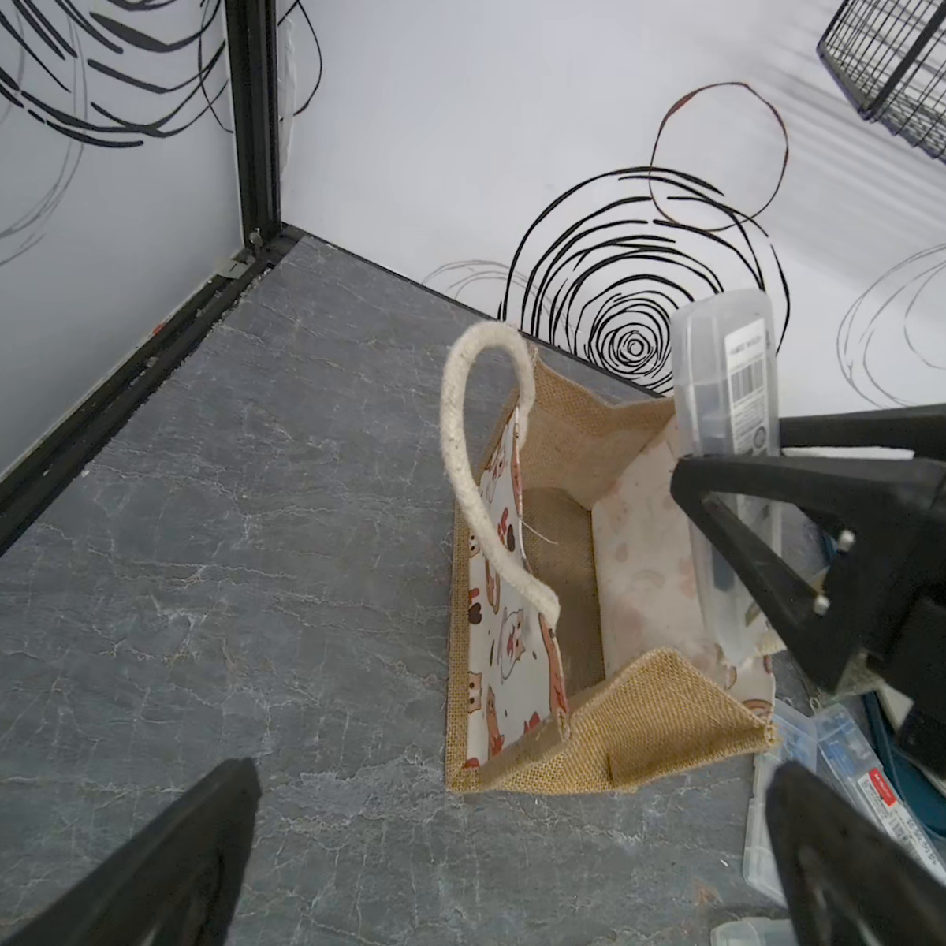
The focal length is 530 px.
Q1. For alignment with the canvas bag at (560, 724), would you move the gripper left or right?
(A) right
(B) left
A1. (A)

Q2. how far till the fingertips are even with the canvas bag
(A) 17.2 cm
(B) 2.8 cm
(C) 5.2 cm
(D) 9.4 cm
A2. (D)

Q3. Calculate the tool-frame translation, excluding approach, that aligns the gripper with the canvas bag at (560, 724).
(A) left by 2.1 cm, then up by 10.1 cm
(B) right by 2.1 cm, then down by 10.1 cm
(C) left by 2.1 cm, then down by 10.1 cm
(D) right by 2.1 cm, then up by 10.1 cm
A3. (B)

